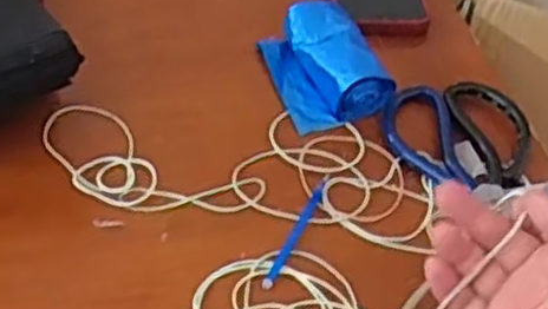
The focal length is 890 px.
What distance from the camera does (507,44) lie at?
78.4 cm

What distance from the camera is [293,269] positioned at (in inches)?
21.61

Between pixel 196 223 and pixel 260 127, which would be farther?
pixel 260 127

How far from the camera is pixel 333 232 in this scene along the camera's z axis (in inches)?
22.55

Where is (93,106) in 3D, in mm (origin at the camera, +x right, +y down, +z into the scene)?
(-127, -34, 636)

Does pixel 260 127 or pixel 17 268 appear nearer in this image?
pixel 17 268

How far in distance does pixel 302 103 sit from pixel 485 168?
14.2 cm

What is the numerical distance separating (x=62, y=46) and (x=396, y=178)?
238mm

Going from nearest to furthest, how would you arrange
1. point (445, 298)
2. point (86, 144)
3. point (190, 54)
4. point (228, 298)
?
point (445, 298) → point (228, 298) → point (86, 144) → point (190, 54)

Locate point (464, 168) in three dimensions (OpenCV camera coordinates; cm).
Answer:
(13.5, 1.0, 62.2)

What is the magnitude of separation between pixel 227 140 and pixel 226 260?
105mm

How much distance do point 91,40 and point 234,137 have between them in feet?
0.478

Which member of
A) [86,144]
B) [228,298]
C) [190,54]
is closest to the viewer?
[228,298]

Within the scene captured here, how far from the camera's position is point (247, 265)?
21.50 inches

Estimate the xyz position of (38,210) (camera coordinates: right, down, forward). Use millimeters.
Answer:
(-148, 35, 562)

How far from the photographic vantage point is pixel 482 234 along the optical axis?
457mm

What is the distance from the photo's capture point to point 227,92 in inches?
25.98

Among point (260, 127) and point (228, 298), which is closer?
point (228, 298)

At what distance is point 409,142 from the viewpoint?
25.43 inches

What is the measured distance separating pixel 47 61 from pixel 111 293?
0.506 ft

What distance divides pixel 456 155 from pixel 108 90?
25.6cm

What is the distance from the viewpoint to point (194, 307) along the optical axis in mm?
522

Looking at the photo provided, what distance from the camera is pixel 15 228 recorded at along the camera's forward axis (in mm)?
551
